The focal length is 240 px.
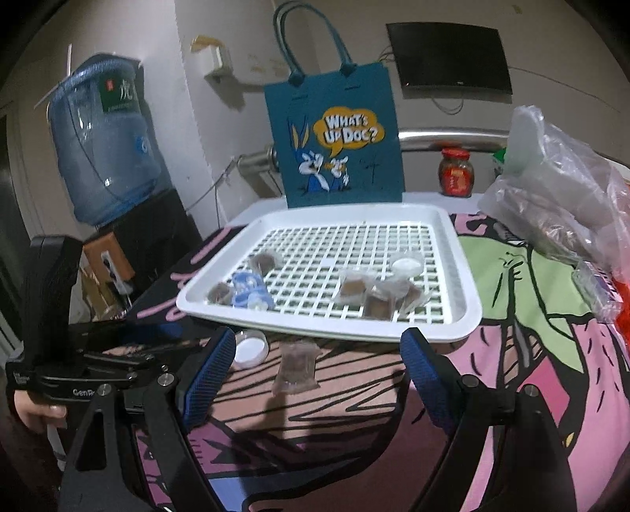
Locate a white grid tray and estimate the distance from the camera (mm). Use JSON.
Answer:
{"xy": [339, 327], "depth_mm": 178}

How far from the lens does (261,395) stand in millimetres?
176

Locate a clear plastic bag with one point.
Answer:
(562, 196)

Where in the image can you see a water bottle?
[106,142]

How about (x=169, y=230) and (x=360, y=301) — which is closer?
(x=360, y=301)

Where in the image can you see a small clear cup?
[407,264]

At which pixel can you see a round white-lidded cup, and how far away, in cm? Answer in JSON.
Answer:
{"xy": [249, 347], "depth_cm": 21.6}

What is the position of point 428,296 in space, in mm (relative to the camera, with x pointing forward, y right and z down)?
(207, 104, 30)

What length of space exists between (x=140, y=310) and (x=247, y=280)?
21.4 centimetres

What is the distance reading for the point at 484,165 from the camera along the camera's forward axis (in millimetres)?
1165

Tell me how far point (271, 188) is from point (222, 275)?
1.797 ft

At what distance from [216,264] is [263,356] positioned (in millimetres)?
166

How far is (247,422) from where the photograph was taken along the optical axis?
0.156 metres

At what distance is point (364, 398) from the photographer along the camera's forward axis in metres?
0.159

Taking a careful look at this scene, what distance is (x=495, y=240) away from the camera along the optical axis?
28.4cm

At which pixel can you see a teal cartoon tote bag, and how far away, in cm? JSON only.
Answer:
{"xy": [339, 138], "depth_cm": 44.2}

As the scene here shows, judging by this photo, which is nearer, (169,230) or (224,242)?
(224,242)

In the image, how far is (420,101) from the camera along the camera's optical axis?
1176 mm

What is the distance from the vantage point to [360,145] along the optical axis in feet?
1.424

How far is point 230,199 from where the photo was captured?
0.604 m

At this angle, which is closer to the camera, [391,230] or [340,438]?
[340,438]

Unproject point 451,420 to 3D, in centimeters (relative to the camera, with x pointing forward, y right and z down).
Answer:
(5.7, 4.4, 5.1)

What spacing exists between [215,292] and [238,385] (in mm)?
119
